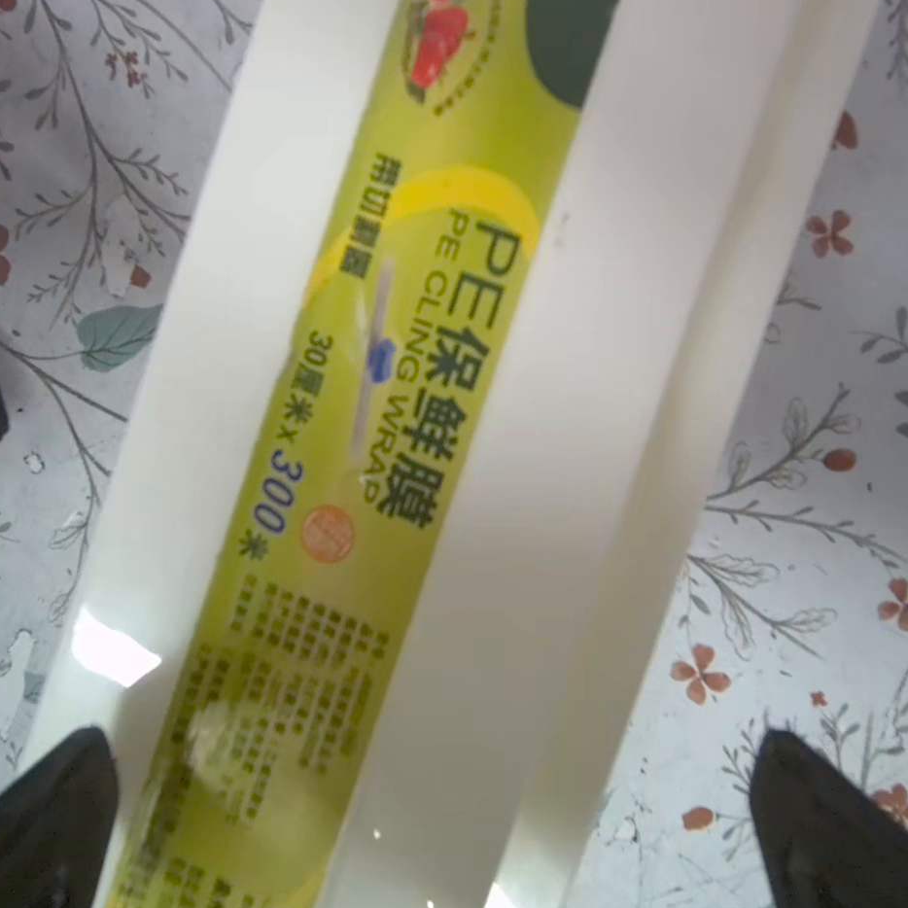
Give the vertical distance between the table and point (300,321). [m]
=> 0.091
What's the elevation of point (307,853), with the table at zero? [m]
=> 0.091
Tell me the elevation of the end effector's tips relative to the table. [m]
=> 0.089
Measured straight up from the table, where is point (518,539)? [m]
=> 0.090
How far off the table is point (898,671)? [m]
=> 0.000
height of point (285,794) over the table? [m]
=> 0.092
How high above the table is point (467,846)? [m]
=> 0.090
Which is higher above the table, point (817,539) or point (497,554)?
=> point (497,554)
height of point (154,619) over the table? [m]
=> 0.092
